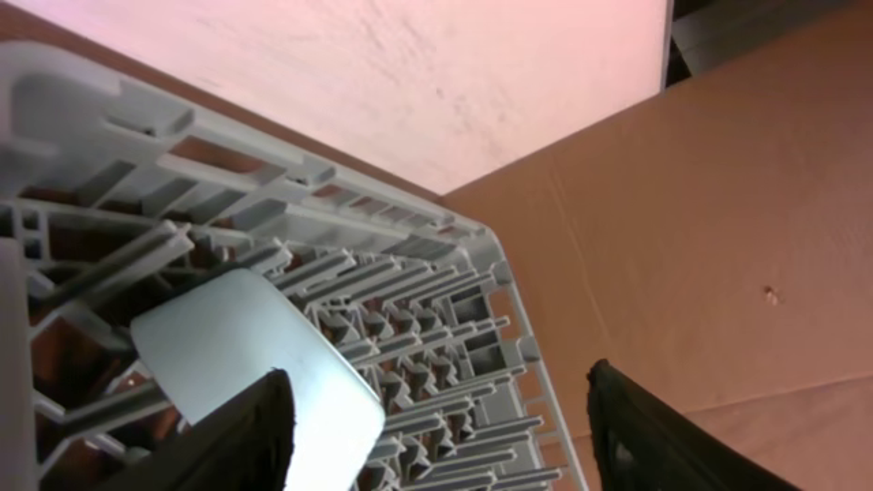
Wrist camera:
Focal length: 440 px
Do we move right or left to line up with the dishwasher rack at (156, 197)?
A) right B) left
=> B)
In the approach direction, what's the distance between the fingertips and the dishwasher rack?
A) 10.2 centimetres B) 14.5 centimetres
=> B)
